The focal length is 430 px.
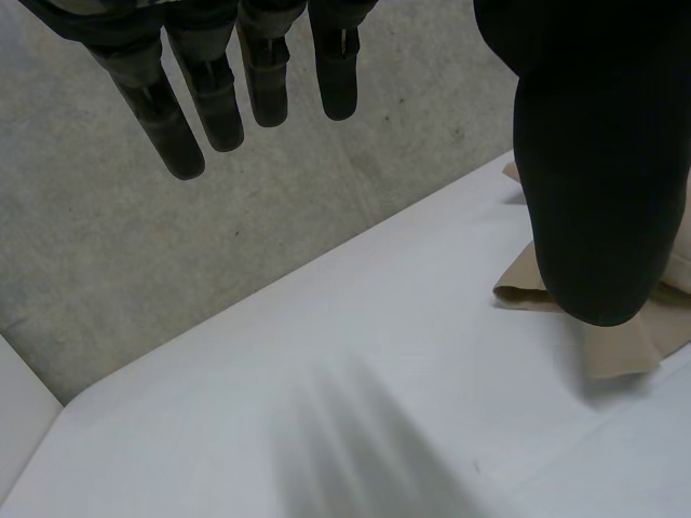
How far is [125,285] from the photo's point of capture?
0.638 meters

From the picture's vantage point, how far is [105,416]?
0.515 meters

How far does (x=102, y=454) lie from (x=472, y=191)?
604 mm

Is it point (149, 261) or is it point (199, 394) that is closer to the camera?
point (199, 394)

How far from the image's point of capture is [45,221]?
23.20 inches

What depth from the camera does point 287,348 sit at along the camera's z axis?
0.469 m

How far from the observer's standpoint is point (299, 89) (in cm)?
65.5

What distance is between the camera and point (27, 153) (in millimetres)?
567

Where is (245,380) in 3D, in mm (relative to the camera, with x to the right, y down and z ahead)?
(-106, 124, 443)

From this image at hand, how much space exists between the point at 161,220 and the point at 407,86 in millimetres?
450

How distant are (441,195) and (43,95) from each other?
0.598m

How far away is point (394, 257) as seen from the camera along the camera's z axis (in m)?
0.574

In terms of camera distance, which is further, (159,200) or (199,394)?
(159,200)

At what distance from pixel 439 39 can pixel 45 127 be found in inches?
23.99

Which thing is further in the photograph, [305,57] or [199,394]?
[305,57]

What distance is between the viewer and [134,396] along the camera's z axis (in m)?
0.528

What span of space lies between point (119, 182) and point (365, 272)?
377 millimetres

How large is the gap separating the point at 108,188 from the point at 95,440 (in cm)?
34.0

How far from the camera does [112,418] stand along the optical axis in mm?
497

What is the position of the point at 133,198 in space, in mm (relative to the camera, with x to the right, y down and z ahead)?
(-312, -94, 616)

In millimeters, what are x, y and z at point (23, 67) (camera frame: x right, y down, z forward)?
(-420, -254, 546)
